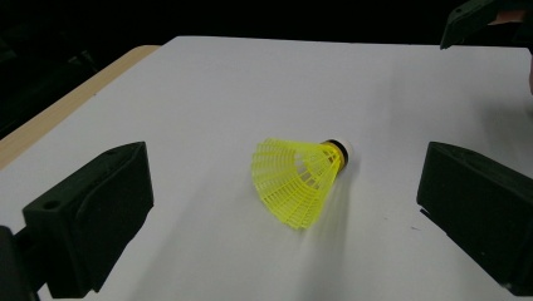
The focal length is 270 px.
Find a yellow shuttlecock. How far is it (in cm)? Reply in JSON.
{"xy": [297, 166], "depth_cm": 22.6}
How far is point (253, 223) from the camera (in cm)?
20.4
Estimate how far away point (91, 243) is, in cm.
6.3
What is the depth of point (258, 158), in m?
0.207
